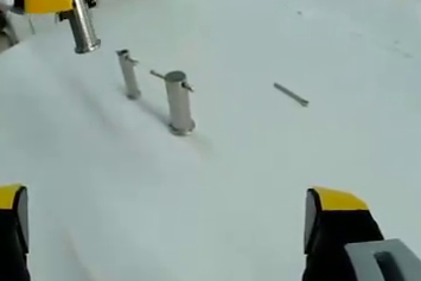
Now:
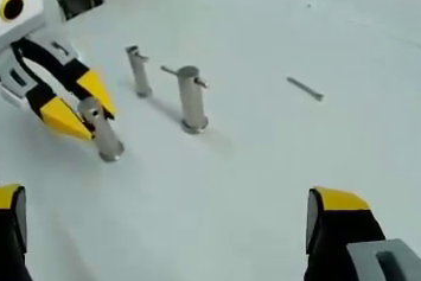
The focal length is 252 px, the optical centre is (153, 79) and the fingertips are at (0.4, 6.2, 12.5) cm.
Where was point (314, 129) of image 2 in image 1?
[300, 135]
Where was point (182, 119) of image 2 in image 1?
[169, 121]
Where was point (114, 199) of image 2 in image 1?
[106, 199]
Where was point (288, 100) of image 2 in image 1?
[274, 105]
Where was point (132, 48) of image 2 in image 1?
[122, 51]
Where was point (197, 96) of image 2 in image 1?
[184, 100]
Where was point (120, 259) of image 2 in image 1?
[111, 255]
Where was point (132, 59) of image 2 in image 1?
[122, 62]
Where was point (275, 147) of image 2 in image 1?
[260, 151]
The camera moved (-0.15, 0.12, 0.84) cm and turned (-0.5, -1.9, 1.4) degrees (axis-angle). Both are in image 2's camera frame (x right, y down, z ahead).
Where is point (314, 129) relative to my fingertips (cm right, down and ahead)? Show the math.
In image 1: (300, 135)
Lens distortion: too large to triangulate
Depth by eye ≈ 20.1 cm
Right of the camera ≈ 15.4 cm
Down from the camera ≈ 4.8 cm
Offset = (right, down, depth) - fingertips = (15.4, 4.8, 20.1) - (0.4, 6.2, 12.5) = (15.0, -1.4, 7.6) cm
Between the fingers? no
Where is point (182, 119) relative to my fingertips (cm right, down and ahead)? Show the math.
In image 1: (169, 121)
Lens distortion: small
With the camera's turn undone = (169, 121) rotated by (0.5, 1.9, -1.4) degrees = (178, 118)
Shift in x = 178 - 182 = -4 px, too small to triangulate
Depth by eye ≈ 25.7 cm
Right of the camera = (x - centre x) * depth / focal length = (182 - 153) * 25.7 / 252 = 3.0 cm
Down from the camera = (y - centre y) * depth / focal length = (119 - 79) * 25.7 / 252 = 4.1 cm
Offset = (right, down, depth) - fingertips = (3.0, 4.1, 25.7) - (0.4, 6.2, 12.5) = (2.6, -2.1, 13.2) cm
Between the fingers? no
